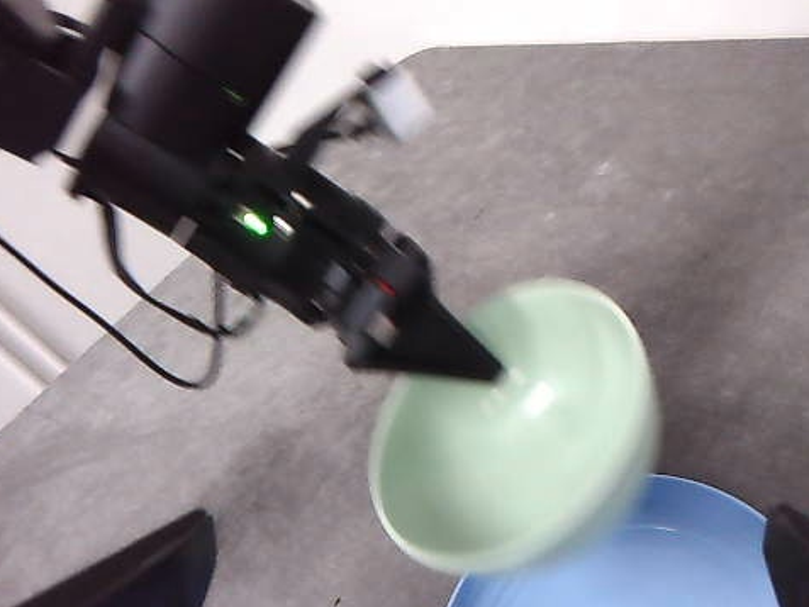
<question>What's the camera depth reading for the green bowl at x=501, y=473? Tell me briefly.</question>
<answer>That's 38.9 cm.</answer>
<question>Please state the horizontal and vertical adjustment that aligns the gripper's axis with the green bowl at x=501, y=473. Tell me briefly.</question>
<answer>Shift 0.5 cm to the right and 12.8 cm down.</answer>
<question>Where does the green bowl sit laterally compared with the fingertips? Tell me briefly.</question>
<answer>Just about 0.5 cm to the right.</answer>
